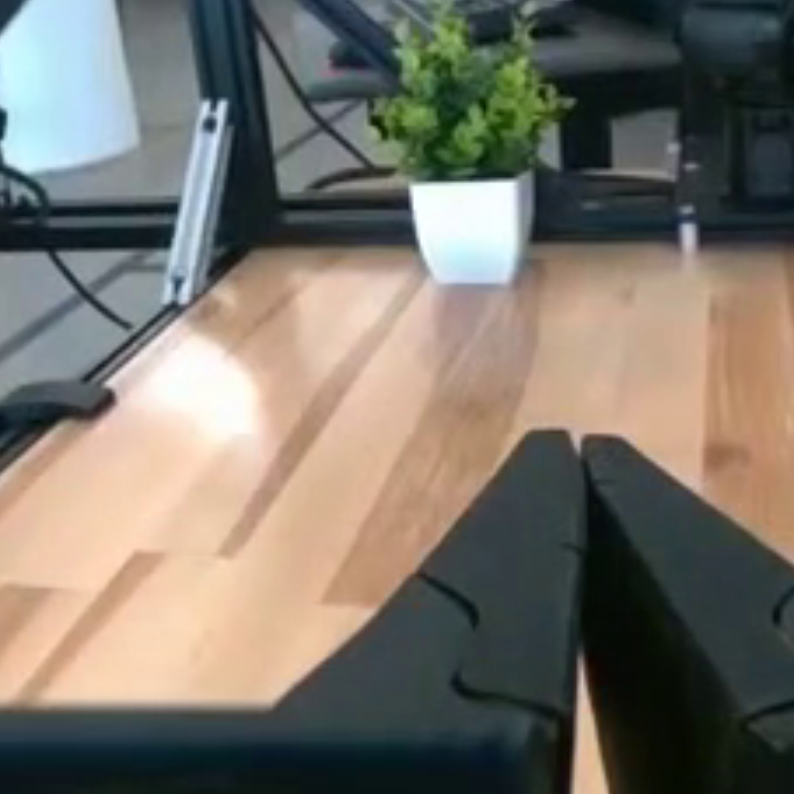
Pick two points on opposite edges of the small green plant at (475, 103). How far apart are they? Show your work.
Physical size ≈ 8.9 cm
Opposite edges: (404, 71), (544, 135)
Size in the image = √((544 - 404)² + (135 - 71)²) = 154 px
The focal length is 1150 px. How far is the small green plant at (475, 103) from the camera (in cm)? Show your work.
Depth = focal length · physical size / size in the image = 1150 · 8.9 / 154 = 66.5 cm
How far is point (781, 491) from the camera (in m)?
0.455
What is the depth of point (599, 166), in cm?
87.0
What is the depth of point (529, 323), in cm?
63.6
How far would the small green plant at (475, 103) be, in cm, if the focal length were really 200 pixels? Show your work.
Depth = focal length · physical size / size in the image = 200 · 8.9 / 154 = 11.6 cm
